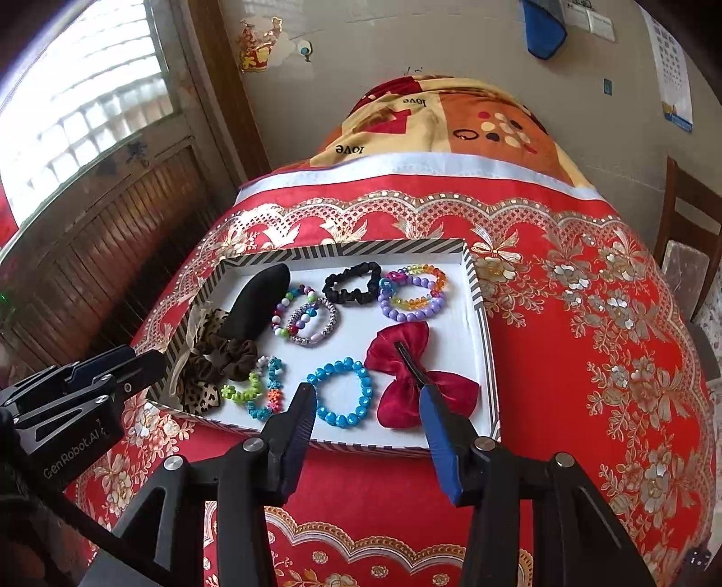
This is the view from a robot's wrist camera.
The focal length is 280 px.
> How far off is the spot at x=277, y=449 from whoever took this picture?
It's roughly 75 millimeters from the lens.
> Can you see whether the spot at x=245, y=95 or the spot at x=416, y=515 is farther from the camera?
The spot at x=245, y=95.
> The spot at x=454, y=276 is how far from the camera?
Its depth is about 298 millimeters.
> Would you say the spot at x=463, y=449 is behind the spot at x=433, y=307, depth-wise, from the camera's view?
no
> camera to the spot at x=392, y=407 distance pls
Looks like 200 millimeters.
